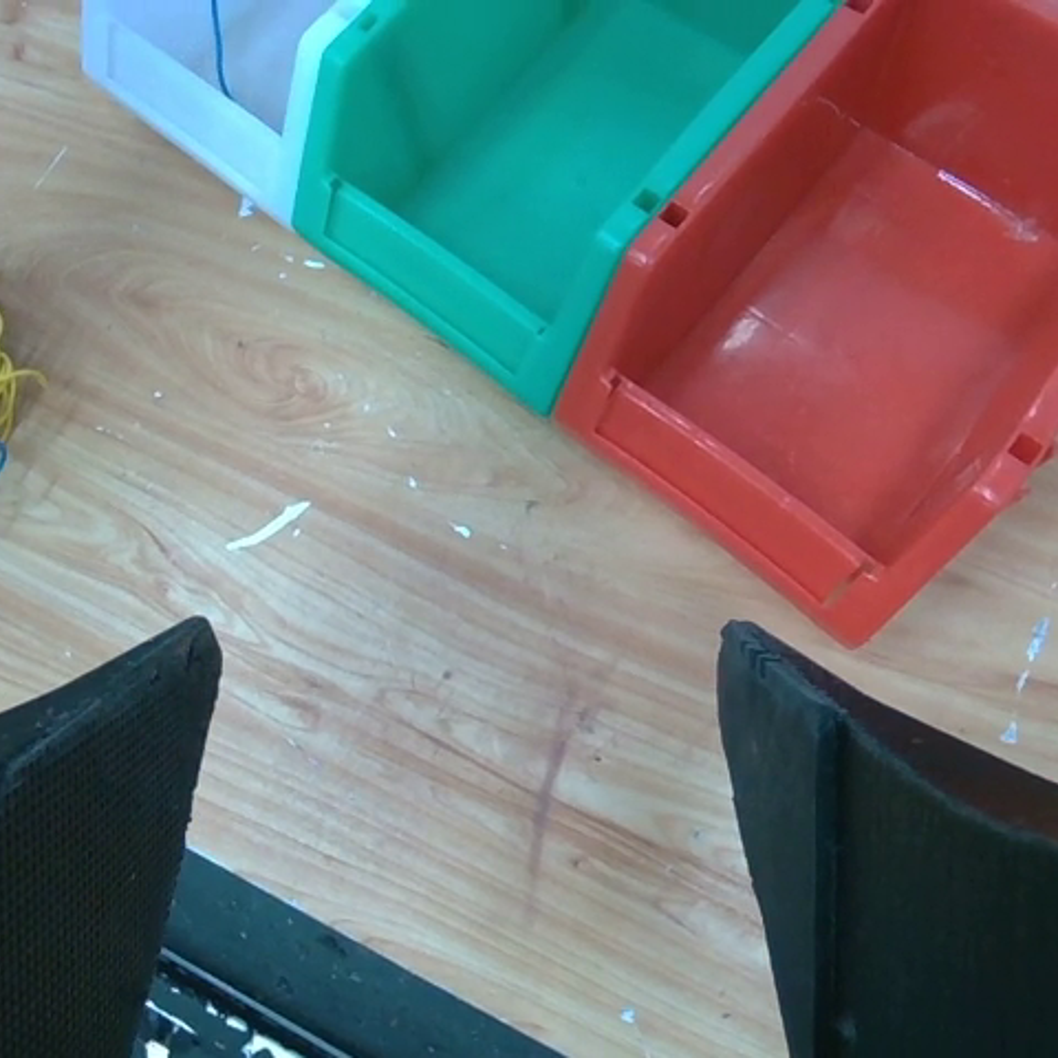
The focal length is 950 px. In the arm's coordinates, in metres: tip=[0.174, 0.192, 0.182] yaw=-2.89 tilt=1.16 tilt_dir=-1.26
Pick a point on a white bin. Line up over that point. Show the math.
White bin: pixel (239, 133)
Spot straight below the gripper: (560, 732)
Gap right in the picture ≈ -0.109 m
Gap up in the picture ≈ 0.211 m
Picture right, in the arm's axes = (cos(yaw), sin(yaw)) = (cos(-2.89), sin(-2.89)) = (-0.969, -0.249)
Picture up, in the arm's axes = (-sin(yaw), cos(yaw)) = (0.249, -0.969)
Move = gap right × picture right + gap up × picture up = -0.109 × (-0.969, -0.249) + 0.211 × (0.249, -0.969) = (0.158, -0.177) m
New position = tip + move = (0.174, 0.192) + (0.158, -0.177) = (0.332, 0.015) m
Length of the move = √(0.158² + (-0.177)²) = 0.237 m
Lined up before moving (within 0.02 m)? 0.237 ≥ 0.02, so no
